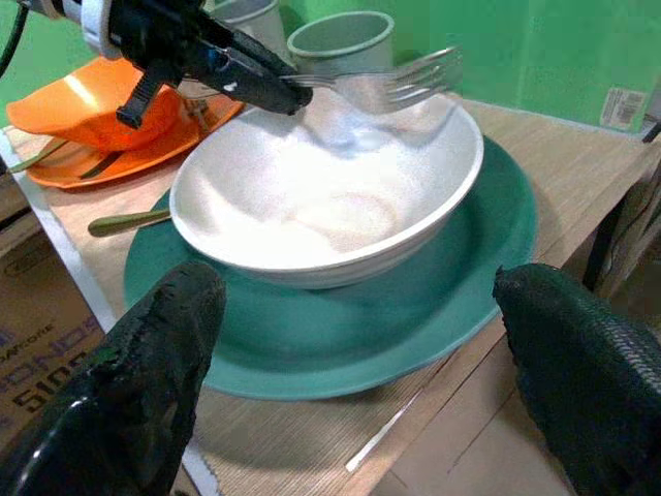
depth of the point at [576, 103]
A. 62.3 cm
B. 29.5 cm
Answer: B.
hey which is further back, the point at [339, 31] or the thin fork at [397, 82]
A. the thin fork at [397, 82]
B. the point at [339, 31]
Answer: B.
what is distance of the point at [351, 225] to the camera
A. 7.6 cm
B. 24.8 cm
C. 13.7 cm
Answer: B.
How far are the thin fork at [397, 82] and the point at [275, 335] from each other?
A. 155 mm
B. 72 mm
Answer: A.
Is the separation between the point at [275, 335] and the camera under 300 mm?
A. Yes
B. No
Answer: A.
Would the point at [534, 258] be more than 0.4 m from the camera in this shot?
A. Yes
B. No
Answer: B.
